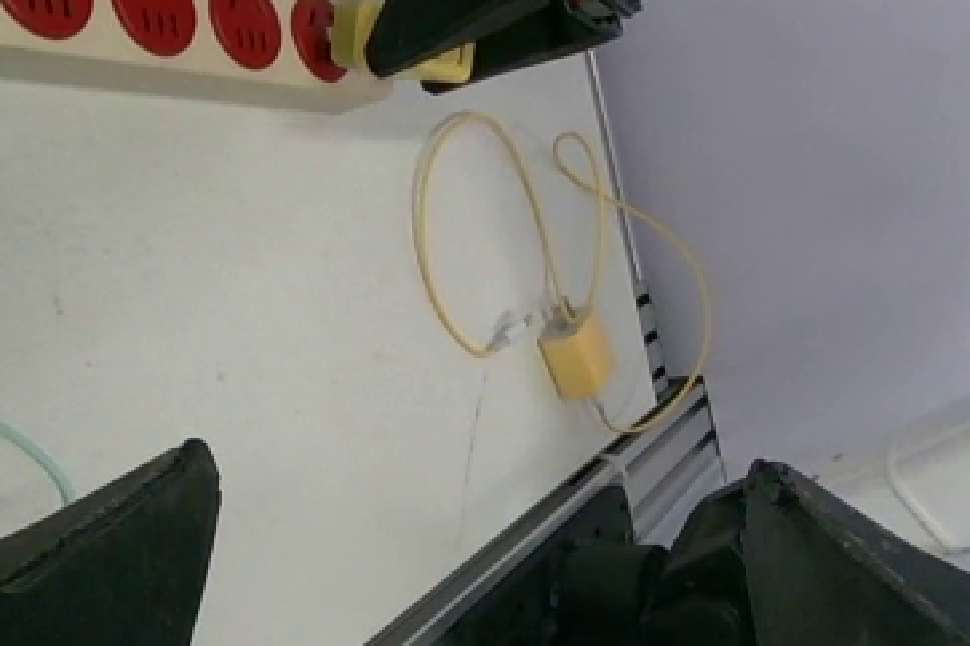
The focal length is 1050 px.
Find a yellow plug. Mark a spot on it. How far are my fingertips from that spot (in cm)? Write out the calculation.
Where the fingertips would meet: pixel (478, 478), depth ≈ 14.9 cm
Yellow plug: pixel (581, 359), depth ≈ 62.8 cm
Forward = object depth − fingertip depth = 62.8 − 14.9 = 47.9 cm
Right of the fingertips ≈ 4.2 cm
Down from the fingertips ≈ -1.5 cm
Total distance = √(forward² + right² + down²) = √(47.9² + 4.2² + (-1.5)²) = 48.1 cm
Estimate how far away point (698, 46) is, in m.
0.77
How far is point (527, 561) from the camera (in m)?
0.58
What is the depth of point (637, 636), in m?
0.55
